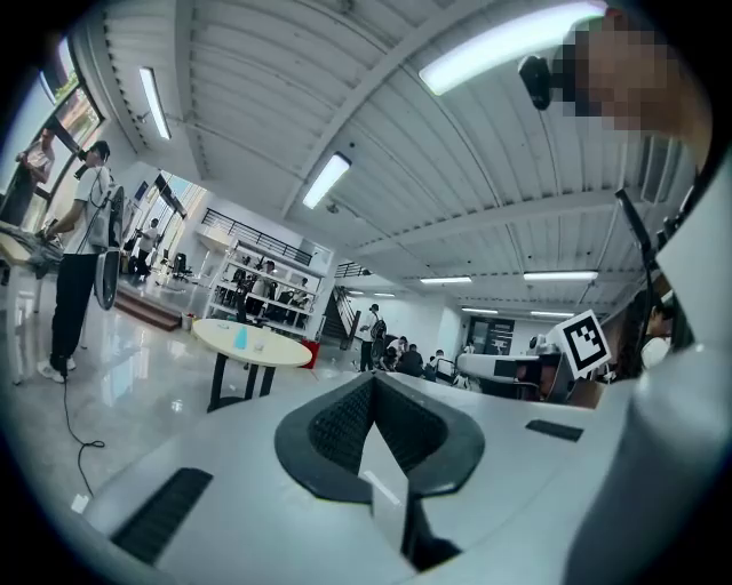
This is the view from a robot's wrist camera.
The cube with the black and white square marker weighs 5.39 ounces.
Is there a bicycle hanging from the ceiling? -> No, there is no bicycle hanging from the ceiling.
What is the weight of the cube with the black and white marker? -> 5.39 ounces
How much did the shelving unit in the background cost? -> Can't tell from the photo.
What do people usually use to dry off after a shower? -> A towel
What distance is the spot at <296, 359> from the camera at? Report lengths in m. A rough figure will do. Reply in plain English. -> From the lens, the spot at <296, 359> is about 1.2 m away.
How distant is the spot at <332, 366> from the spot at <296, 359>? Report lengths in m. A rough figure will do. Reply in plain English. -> The actual distance between the spot at <296, 359> and the spot at <332, 366> is close to 2.8 m.
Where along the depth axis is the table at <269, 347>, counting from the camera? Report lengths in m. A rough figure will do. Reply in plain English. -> Relative to the camera, the table at <269, 347> sits at a depth of 1.2 m.
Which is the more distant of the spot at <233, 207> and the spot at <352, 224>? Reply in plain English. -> Measured from the camera, the farther of the spot at <233, 207> and the spot at <352, 224> is the spot at <233, 207>.
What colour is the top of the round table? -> The round table's top is pale yellow.
